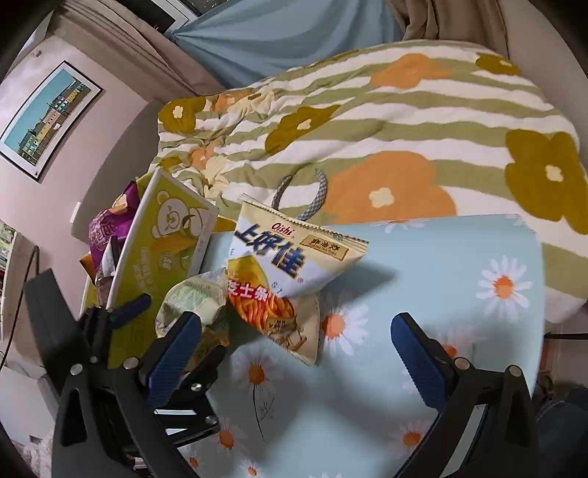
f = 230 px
The point at (x=434, y=107) appears at a camera distance of 16.0 in.
Out of the point at (x=437, y=262) and the point at (x=407, y=160), closest to the camera is the point at (x=437, y=262).
distance from the point at (x=232, y=255) to the point at (x=434, y=107) is roughly 23.5 in
Checking the point at (x=276, y=302) against the point at (x=118, y=184), the one with less depth is the point at (x=276, y=302).
